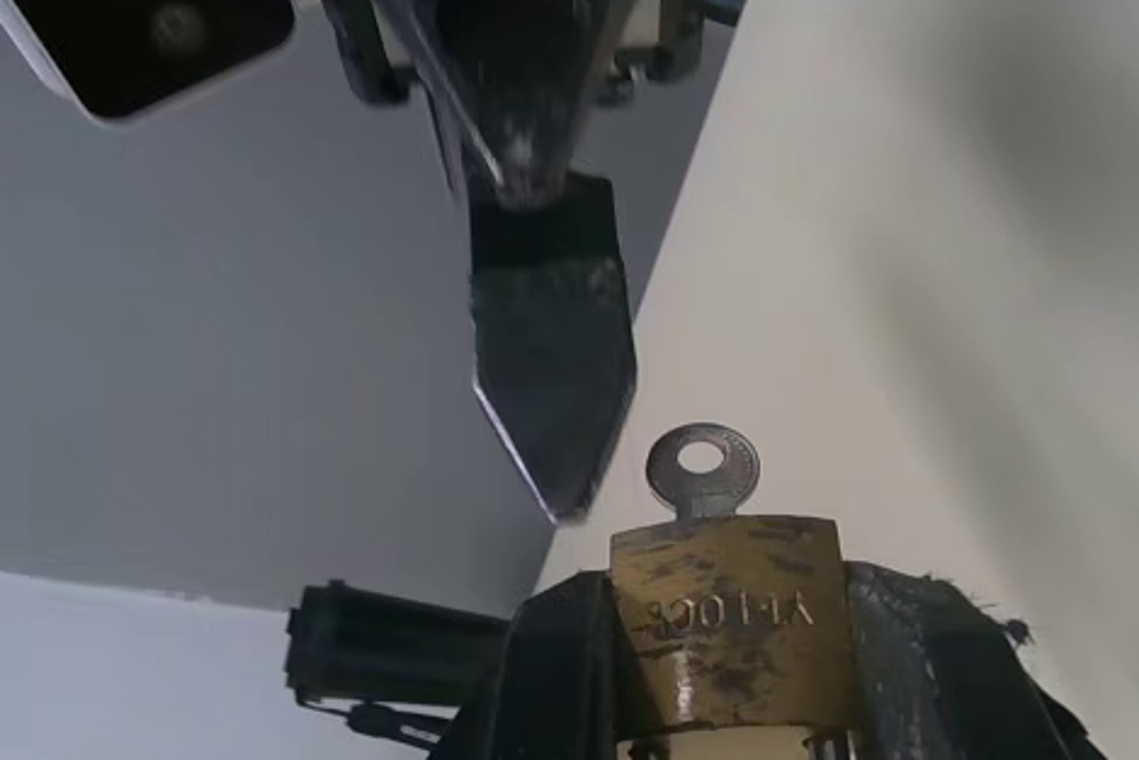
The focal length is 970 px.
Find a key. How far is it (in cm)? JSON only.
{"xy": [705, 472], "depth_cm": 11.3}
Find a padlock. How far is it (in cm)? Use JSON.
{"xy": [729, 649], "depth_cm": 8.8}
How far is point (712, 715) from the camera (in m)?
0.086
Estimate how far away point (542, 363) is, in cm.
14.2
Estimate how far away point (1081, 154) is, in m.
0.234
